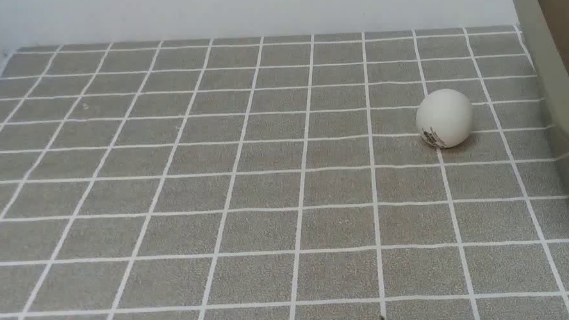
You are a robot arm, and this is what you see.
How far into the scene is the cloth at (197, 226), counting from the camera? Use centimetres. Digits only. 34.8
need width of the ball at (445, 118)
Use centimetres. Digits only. 4.0
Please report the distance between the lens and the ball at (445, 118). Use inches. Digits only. 15.7
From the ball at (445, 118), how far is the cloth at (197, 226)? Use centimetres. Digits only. 18.0
